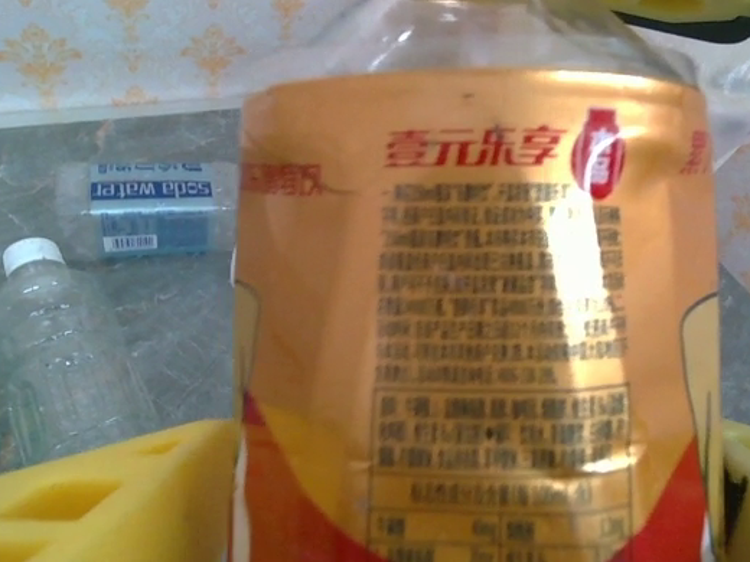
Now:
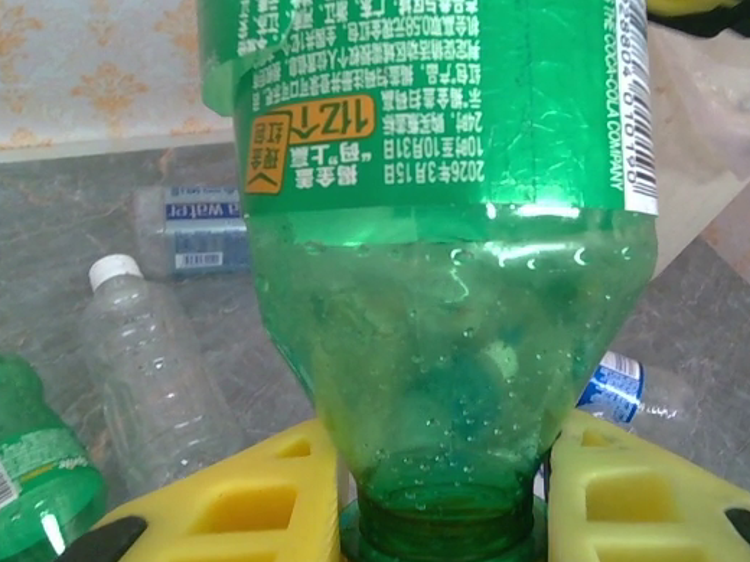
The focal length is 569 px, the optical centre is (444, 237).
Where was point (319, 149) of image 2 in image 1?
moved
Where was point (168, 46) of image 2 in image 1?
[102, 8]
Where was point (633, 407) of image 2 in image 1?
hidden
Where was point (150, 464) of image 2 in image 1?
hidden
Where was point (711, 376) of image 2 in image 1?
hidden
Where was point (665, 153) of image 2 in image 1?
hidden
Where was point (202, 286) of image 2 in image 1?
[137, 270]
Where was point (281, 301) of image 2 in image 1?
moved
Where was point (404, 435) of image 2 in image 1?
out of view
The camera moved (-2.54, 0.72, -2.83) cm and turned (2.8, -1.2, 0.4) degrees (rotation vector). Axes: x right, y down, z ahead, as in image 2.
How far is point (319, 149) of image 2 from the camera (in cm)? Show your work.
Same point in image 1: it moved, so can't triangulate
Depth by eye ≈ 6.2 cm
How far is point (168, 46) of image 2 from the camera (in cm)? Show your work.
Same point in image 1: (102, 8)
Lens distortion: small
Without the rotation = (102, 8) rotated by (-2.8, 1.2, -0.4) degrees = (122, 45)
Parallax in x = 122 - 168 = -46 px
Pixels from centre = 122 - 444 = -322 px
Depth = (focal length · move right - pixels from centre · move ahead) / parallax = (569 · (-2.54) - (-322) · (-2.83)) / (-46) = (-1445.26 - 911.26) / (-46) = -2356.52 / (-46) = 51.2 cm
